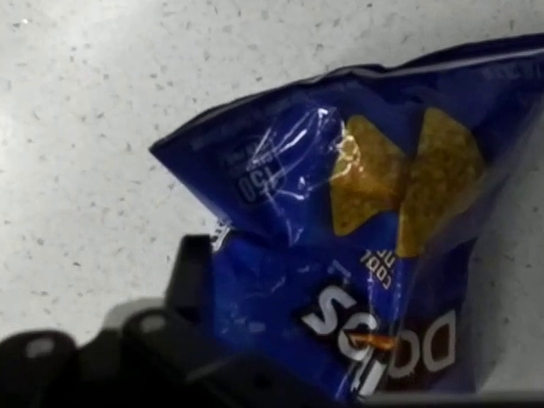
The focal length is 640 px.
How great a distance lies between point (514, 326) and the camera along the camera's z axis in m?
0.255

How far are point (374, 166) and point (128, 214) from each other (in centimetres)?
11.6

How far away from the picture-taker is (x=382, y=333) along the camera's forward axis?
195mm

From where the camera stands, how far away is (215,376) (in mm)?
94

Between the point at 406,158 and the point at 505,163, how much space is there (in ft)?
0.142

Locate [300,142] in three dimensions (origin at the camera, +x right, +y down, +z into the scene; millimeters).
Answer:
(8, -17, 180)

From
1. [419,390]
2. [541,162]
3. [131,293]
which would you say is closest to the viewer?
[419,390]

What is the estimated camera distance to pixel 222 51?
235 millimetres

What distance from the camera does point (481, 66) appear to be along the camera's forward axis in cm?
19.4

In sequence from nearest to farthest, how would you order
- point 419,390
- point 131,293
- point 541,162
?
point 419,390 → point 541,162 → point 131,293

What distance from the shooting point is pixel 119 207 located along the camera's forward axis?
25.2 cm

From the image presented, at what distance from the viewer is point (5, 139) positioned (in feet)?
0.811

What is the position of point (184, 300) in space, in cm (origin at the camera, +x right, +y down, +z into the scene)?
(-1.7, 1.9, 12.6)

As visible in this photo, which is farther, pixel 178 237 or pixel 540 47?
pixel 178 237

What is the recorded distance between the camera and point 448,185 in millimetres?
178

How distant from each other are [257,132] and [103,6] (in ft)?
0.307

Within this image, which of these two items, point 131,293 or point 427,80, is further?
point 131,293

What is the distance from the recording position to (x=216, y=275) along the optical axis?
208mm

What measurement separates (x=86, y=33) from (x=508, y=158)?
0.156m

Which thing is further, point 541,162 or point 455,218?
point 541,162

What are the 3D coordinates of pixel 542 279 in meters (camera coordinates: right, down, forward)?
(0.105, 0.029, 0.250)

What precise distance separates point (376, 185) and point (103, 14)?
127mm

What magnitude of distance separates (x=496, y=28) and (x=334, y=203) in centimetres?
10.1
